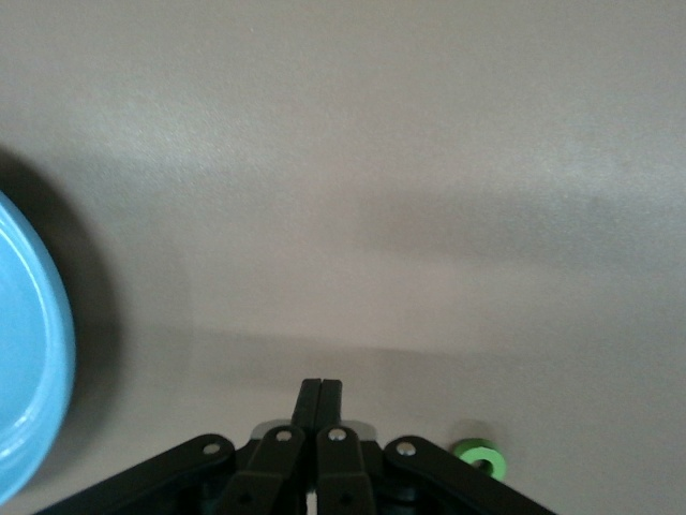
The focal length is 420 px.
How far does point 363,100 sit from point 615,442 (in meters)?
0.20

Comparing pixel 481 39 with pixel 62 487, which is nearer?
pixel 481 39

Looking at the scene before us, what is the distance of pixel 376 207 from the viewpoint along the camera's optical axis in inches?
7.40

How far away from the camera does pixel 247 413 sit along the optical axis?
0.682 ft

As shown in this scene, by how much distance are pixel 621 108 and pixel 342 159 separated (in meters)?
0.12

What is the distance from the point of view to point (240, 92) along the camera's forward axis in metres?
0.18

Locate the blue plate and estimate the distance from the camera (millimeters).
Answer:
(26, 365), 201 millimeters

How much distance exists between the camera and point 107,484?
95mm

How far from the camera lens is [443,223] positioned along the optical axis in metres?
0.19

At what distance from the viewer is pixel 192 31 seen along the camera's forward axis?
179mm

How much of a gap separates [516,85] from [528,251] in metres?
0.07

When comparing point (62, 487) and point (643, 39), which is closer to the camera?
point (643, 39)

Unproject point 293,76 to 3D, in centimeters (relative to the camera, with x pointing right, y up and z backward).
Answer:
(-2.3, 8.1, -18.0)

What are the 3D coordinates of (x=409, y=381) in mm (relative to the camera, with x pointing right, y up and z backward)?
(31, -58, -201)

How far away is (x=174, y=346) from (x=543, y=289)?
0.18m

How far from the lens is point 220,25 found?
0.583 feet

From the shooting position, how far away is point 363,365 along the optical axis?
20.1 cm

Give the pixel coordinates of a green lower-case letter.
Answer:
(476, 456)
